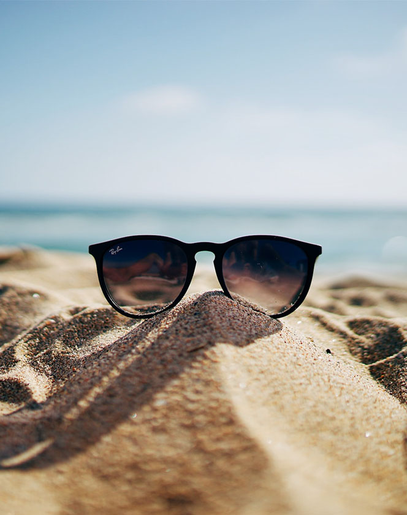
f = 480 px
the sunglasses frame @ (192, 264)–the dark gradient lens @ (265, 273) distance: 4.6 cm.
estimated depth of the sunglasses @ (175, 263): 29.4 cm.
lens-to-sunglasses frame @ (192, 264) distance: 29.1 cm.
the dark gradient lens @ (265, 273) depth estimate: 29.6 cm.
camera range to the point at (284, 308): 29.4 cm.
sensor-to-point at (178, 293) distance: 28.9 cm.
